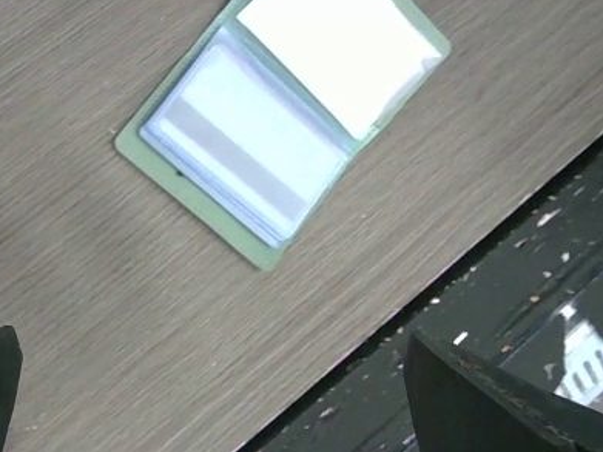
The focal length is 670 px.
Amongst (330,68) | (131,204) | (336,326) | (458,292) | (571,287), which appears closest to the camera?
(131,204)

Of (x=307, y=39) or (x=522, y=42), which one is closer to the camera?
(x=307, y=39)

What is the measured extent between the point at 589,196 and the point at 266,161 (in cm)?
21.9

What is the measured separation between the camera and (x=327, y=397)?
37.3 cm

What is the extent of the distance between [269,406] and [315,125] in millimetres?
152

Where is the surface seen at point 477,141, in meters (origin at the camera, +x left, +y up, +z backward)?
(-0.100, 0.049, -0.404)

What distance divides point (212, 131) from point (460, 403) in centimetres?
23.7

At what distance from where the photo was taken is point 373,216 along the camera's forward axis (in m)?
0.380

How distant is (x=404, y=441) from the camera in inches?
15.50

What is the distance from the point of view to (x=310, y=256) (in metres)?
0.366

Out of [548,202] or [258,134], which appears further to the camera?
[548,202]

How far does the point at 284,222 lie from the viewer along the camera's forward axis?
0.346m

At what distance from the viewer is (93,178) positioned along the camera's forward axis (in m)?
0.318

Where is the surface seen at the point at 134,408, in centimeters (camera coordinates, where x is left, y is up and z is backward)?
(8.6, -9.4, -33.1)

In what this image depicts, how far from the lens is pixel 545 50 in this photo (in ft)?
1.374

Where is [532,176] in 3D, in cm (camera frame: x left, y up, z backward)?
(-13.7, 2.9, -42.0)

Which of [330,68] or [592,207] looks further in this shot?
[592,207]

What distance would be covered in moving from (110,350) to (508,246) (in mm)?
242

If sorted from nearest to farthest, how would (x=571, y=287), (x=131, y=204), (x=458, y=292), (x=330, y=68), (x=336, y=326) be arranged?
(x=131, y=204) → (x=330, y=68) → (x=336, y=326) → (x=458, y=292) → (x=571, y=287)

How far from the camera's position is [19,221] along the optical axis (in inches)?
12.01

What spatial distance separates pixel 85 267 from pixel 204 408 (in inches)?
3.84

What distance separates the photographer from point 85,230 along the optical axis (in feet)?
1.043

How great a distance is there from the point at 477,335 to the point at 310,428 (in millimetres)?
117
